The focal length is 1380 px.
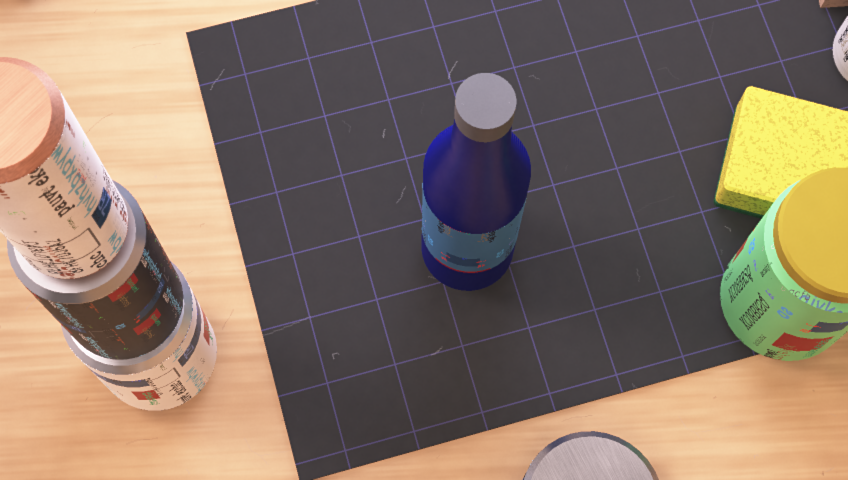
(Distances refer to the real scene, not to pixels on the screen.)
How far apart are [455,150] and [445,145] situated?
1.8 cm

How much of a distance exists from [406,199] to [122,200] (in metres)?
0.289

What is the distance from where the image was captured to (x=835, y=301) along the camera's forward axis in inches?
29.49

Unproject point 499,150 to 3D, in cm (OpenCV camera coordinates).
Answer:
(3.9, -4.6, 70.3)

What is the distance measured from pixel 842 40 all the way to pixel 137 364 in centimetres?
50.3

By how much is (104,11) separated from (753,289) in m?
0.474

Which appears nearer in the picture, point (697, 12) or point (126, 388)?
point (126, 388)

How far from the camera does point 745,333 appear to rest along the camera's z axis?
33.64 inches

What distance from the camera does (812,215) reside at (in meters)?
0.753

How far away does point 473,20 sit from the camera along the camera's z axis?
3.099 ft

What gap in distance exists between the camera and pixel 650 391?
2.844ft

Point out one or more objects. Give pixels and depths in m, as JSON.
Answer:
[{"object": "bottle", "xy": [474, 187], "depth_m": 0.731}]

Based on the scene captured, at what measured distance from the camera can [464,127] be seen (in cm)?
67.8

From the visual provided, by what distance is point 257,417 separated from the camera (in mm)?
859

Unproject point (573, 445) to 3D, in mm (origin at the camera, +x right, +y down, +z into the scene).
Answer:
(89, 123, 820)

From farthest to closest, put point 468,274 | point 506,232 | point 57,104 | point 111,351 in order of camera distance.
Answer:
point 468,274
point 506,232
point 111,351
point 57,104

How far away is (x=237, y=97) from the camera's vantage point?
3.035ft

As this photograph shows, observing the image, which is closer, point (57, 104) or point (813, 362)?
point (57, 104)
